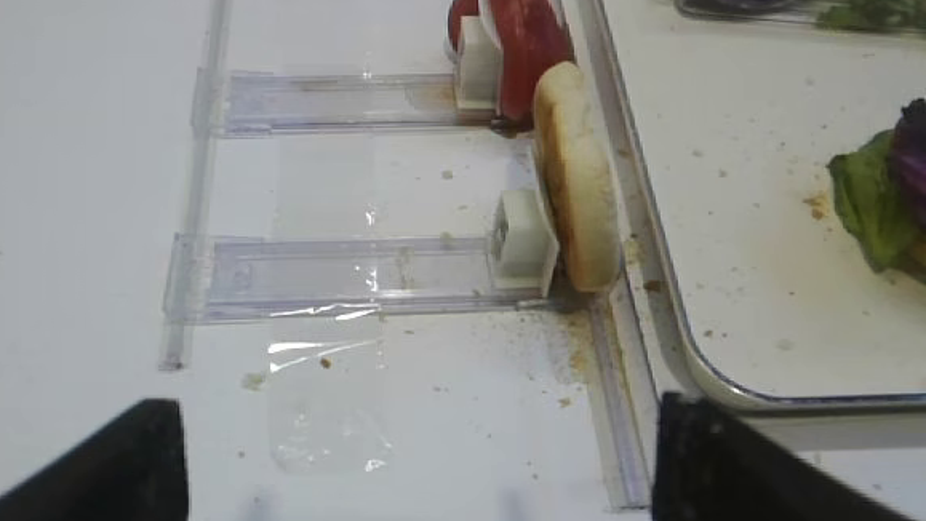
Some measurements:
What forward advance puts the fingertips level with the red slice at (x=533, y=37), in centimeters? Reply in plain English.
To be level with the red slice at (x=533, y=37), the gripper must still advance 24.5 centimeters.
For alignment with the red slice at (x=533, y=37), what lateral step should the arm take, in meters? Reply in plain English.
The horizontal offset in the image from the tool tip to the red slice at (x=533, y=37) is 0.052 meters to the right.
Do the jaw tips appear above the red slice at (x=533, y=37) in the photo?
No.
